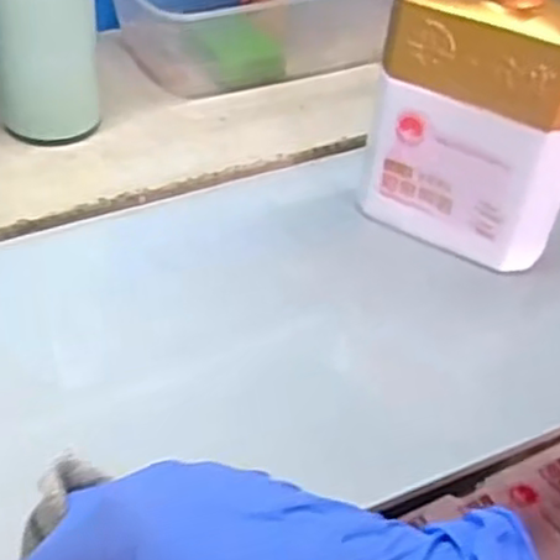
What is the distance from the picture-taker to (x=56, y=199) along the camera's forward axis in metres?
0.511

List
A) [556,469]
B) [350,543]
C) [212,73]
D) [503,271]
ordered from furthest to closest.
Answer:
[212,73] → [556,469] → [503,271] → [350,543]

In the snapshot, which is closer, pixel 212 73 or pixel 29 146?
pixel 29 146

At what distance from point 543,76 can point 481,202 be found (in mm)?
77

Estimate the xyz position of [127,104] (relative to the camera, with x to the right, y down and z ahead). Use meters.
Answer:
(-0.106, -0.121, 0.604)

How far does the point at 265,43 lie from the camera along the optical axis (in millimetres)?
633

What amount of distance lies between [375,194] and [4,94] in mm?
239

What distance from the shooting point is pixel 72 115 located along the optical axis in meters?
0.561

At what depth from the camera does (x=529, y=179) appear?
47.6cm

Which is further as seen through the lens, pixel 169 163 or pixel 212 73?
pixel 212 73

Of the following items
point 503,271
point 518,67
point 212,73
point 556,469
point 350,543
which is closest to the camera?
point 350,543

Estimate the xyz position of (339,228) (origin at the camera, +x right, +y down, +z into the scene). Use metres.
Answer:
(0.035, -0.031, 0.534)

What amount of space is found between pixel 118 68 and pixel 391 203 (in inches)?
9.62

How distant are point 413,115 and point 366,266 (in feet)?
0.312

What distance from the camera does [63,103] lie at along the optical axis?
55.4 centimetres

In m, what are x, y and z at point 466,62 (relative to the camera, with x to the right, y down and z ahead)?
(0.093, -0.109, 0.458)

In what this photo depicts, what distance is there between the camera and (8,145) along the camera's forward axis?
549mm

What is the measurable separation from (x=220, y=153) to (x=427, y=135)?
13.7 centimetres

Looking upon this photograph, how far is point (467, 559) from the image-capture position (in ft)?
0.692

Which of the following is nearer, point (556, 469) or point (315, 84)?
point (556, 469)

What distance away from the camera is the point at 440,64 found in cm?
46.7

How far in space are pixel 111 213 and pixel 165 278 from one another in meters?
0.050

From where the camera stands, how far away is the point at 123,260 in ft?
1.692
